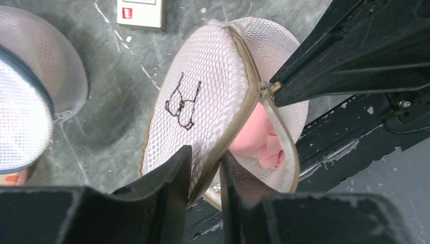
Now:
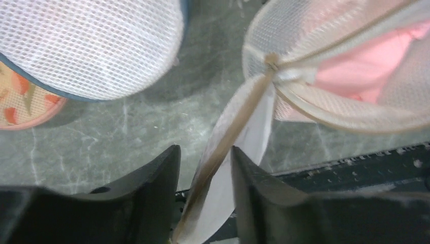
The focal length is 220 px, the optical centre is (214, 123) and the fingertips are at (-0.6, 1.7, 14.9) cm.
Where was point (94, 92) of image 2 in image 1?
[13, 162]
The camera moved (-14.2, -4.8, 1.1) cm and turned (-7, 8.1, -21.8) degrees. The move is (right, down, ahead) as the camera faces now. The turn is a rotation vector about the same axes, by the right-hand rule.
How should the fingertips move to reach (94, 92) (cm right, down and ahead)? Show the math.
Same point in image 1: (13, 162)
Lens distortion: small
Corrected for the turn = (13, 162) rotated by (7, -8.1, 21.8) degrees = (-49, 43)
Shift in x = -49 - 94 = -143 px
Pixels from centre = -49 - 214 = -263 px
Depth = (focal length * move right - pixels from centre * move ahead) / shift = (220 * (-14.2) - (-263) * 1.1) / (-143) = (-3124 - (-289.3)) / (-143) = -2834.7 / (-143) = 19.8 cm
Right of the camera ~ -11.0 cm
Down from the camera ~ -2.8 cm
From the fingertips = (right, down, depth) - fingertips = (-11.0, -2.8, 19.8) - (-0.6, 1.7, 14.9) = (-10.4, -4.5, 4.9) cm
Would closing now pinch that exact spot? no
